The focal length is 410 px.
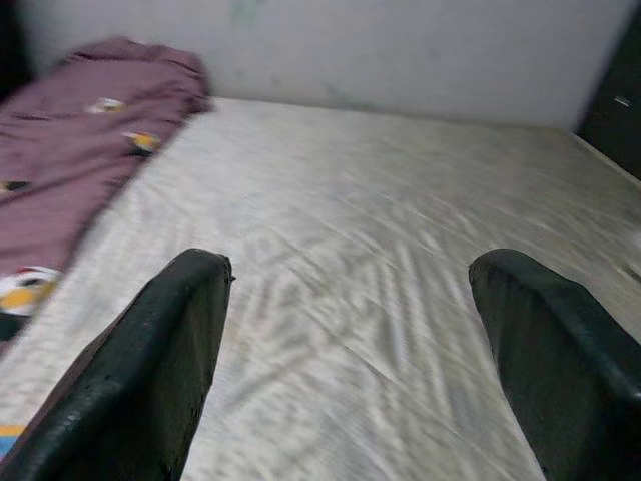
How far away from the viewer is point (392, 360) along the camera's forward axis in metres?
0.532

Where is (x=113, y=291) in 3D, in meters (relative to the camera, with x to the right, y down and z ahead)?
(-0.300, 0.080, 0.588)

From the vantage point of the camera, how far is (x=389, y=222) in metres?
0.795

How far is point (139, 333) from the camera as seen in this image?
64 millimetres

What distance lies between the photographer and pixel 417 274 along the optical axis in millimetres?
679

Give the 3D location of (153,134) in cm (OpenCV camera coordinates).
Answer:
(-39.3, -23.7, 95.4)

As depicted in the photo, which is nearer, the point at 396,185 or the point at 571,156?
the point at 396,185

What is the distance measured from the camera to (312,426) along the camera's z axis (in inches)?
17.65

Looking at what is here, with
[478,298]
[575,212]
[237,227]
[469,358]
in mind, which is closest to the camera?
[478,298]

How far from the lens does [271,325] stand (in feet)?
1.836

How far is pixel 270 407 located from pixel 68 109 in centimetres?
93.5

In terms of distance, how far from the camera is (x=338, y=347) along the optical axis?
0.540 metres

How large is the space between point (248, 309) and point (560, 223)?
681 millimetres

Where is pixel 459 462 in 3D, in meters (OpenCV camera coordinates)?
(0.146, 0.240, 0.432)

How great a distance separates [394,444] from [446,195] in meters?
0.594

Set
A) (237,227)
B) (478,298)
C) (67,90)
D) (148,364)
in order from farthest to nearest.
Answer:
(67,90) > (237,227) > (478,298) > (148,364)

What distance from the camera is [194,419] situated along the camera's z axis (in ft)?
0.269

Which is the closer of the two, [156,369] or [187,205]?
[156,369]

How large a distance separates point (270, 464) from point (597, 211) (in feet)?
2.907

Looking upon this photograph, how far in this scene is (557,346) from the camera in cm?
7.0

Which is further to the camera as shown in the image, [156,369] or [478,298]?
[478,298]

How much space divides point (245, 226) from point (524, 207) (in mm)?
608

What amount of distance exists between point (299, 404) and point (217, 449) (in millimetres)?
99
